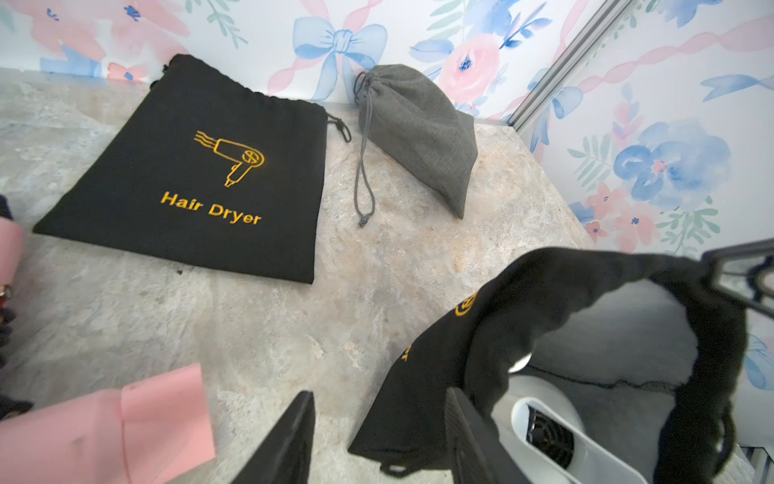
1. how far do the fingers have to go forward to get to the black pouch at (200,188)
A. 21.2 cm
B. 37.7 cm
A.
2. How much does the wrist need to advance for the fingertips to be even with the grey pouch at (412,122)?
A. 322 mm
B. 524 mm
A.
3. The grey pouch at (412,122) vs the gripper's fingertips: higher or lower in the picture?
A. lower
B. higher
B.
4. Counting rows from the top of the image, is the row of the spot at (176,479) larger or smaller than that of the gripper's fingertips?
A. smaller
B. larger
B.
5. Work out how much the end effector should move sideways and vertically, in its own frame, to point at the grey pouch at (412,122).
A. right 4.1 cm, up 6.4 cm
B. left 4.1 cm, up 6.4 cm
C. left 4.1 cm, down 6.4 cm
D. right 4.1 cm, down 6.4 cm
A.
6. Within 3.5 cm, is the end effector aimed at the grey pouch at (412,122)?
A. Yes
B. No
B.
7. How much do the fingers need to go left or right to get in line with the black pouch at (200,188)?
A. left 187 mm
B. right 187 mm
A.
